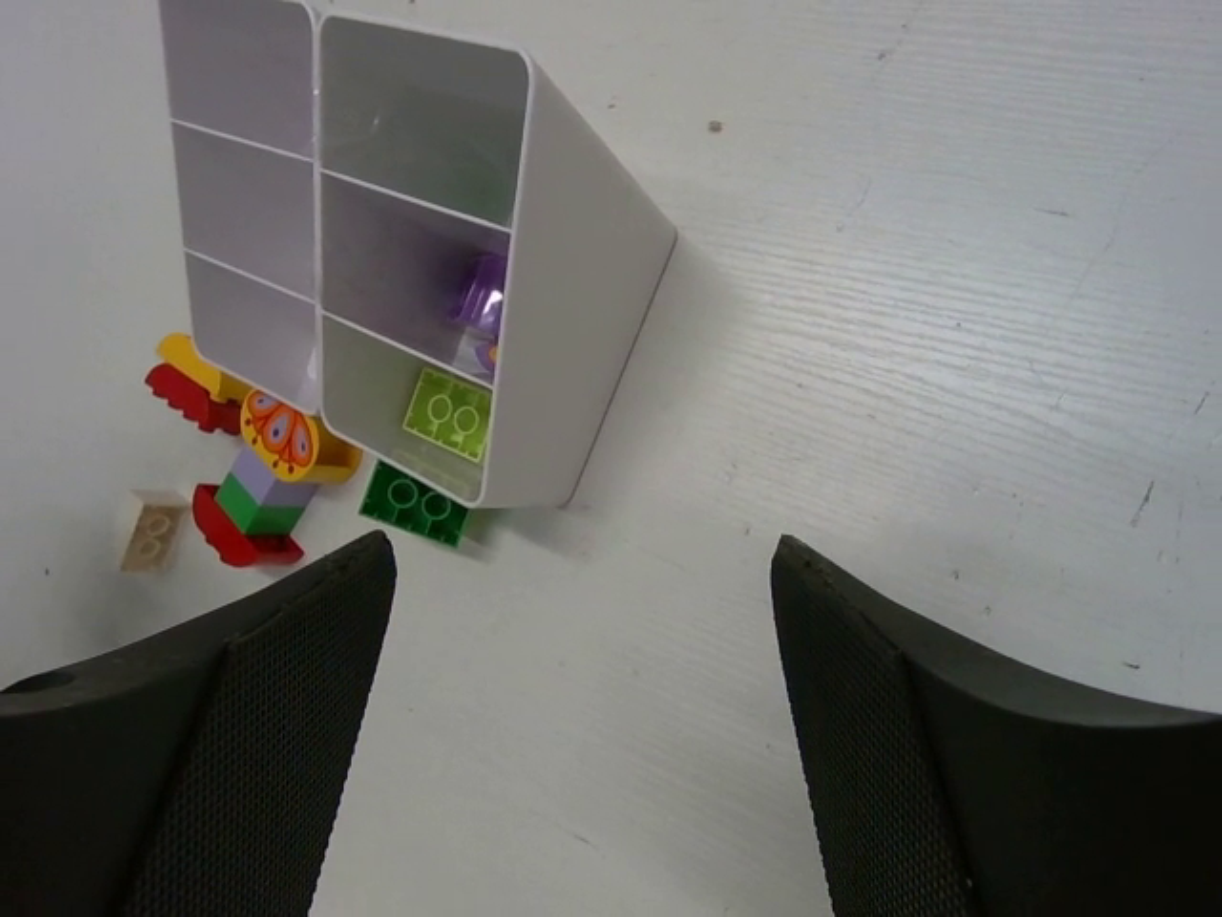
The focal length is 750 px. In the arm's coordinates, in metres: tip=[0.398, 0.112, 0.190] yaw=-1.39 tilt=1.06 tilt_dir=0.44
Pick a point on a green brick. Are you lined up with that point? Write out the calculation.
Green brick: pixel (451, 409)
Spot straight below the gripper: (777, 556)
Gap right in the picture ~ -0.146 m
Gap up in the picture ~ 0.068 m
Picture right, in the arm's axes = (cos(yaw), sin(yaw)) = (cos(-1.39), sin(-1.39)) = (0.180, -0.984)
Picture up, in the arm's axes = (-sin(yaw), cos(yaw)) = (0.984, 0.180)
Move = gap right * picture right + gap up * picture up = -0.146 * (0.180, -0.984) + 0.068 * (0.984, 0.180) = (0.041, 0.156) m
Goal = tip + move = (0.398, 0.112) + (0.041, 0.156) = (0.439, 0.268) m
Distance to move = sqrt(0.041**2 + 0.156**2) = 0.161 m
Lined up (within 0.02 m)? 0.161 >= 0.02, so no
